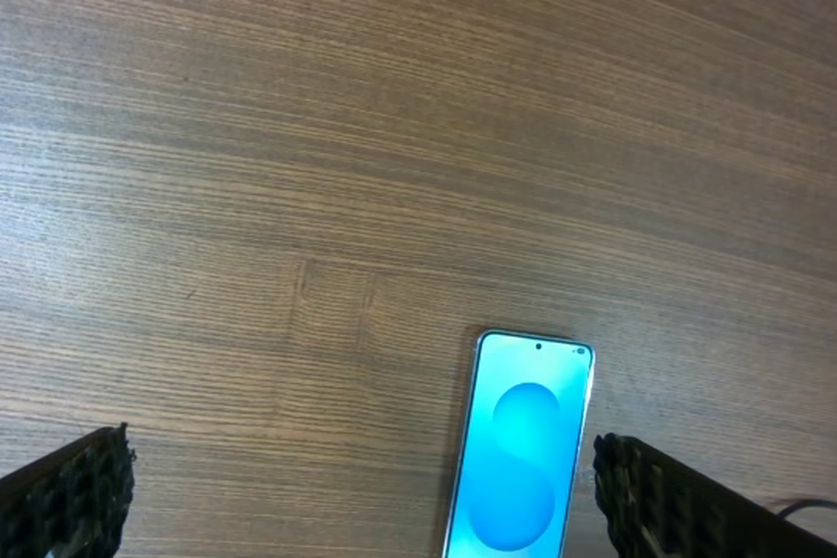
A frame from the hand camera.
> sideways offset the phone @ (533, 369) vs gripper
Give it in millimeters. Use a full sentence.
The lateral shift required before the jaws line up with the phone is 89 mm to the right.
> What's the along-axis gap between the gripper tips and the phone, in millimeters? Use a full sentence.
The forward distance from the fingertips along the tool axis to the phone is 157 mm.
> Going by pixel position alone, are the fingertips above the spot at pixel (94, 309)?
No.
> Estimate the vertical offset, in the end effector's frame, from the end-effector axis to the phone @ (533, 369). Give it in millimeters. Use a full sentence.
The gripper's vertical error to the phone @ (533, 369), expressed in its own frame, is 94 mm down.
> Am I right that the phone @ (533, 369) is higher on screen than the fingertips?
Yes.
